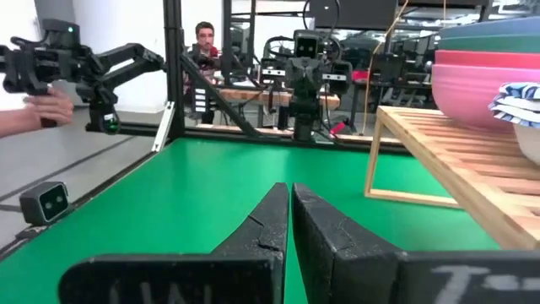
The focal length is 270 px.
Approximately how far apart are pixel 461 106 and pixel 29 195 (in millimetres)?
554

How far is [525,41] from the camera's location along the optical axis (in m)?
0.257

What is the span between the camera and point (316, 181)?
567 mm

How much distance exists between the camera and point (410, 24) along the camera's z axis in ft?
14.893

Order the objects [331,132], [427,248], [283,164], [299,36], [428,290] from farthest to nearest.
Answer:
[331,132] → [283,164] → [299,36] → [427,248] → [428,290]

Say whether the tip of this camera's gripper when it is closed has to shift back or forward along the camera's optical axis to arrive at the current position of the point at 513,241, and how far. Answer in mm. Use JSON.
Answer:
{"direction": "forward", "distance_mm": 31}

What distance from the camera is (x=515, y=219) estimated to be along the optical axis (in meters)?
0.143

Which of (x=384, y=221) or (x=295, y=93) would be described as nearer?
(x=384, y=221)

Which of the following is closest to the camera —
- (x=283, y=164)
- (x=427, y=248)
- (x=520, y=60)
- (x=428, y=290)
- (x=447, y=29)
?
(x=428, y=290)

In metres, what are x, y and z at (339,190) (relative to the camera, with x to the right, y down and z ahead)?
(0.139, 0.074, 0.530)

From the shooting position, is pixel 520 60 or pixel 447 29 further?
pixel 447 29

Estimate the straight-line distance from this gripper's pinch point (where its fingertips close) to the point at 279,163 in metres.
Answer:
0.539

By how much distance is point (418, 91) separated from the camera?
14.468ft

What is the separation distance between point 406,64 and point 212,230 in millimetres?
4765

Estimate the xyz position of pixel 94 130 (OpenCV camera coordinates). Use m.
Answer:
(-0.516, -0.064, 0.806)

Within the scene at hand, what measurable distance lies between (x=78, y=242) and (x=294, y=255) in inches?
11.05

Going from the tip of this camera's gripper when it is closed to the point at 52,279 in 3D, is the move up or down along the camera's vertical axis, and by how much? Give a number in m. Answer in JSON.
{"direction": "down", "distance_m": 0.120}

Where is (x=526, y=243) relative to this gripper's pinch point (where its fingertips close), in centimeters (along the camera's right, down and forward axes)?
(11.6, 2.6, 2.4)

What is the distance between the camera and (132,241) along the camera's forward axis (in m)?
0.359

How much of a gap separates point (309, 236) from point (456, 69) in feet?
1.061

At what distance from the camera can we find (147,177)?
21.31 inches

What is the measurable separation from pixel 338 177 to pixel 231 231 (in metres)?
0.287

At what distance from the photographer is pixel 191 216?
42.1 cm

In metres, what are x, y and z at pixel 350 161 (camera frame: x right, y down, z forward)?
(0.207, 0.024, 0.683)

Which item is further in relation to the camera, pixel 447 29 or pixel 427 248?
pixel 427 248

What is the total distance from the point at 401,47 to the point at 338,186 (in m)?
4.662

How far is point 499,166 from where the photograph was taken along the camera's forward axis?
210mm
